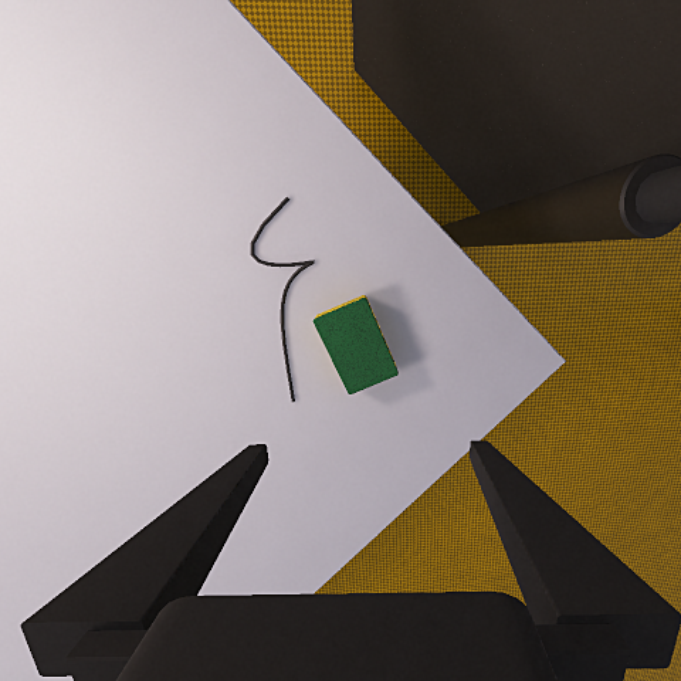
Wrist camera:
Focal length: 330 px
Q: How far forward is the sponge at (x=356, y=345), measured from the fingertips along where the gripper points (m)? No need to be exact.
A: ~0.23 m
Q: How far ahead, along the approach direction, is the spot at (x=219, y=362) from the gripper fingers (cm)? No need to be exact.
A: ~25 cm
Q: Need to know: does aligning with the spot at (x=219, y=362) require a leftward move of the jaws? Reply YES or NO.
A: YES
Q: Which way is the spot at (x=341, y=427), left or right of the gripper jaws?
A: left
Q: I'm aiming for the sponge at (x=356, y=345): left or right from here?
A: left
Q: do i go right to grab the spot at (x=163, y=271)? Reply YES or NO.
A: NO
